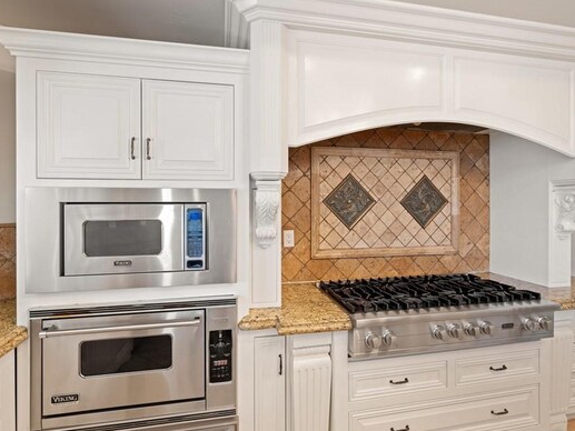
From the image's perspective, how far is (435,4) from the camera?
1.85m

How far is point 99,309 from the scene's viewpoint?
1725 mm

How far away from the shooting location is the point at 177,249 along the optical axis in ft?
5.84

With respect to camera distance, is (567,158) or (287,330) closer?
(287,330)

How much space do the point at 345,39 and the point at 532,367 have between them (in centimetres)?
207

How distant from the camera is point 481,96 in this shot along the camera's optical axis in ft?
6.90

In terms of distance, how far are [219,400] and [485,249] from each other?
2229mm

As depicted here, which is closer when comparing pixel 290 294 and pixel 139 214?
pixel 139 214

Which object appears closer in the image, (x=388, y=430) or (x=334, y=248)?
(x=388, y=430)

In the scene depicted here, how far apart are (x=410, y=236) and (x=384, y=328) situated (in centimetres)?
108

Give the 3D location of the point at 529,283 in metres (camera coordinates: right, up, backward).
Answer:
(1.66, -0.47, -2.57)

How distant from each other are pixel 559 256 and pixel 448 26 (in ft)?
5.46

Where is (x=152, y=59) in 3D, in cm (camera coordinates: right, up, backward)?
(-62, 72, -173)

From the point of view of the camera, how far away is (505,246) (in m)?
2.79

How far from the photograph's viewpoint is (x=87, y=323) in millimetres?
1713

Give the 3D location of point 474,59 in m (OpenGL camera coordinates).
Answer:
(1.05, 0.88, -2.08)

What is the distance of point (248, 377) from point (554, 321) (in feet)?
5.79

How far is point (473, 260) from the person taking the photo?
9.45 ft

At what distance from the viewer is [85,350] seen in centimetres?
172

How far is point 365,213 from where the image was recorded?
2.65 m

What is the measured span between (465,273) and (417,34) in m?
1.77
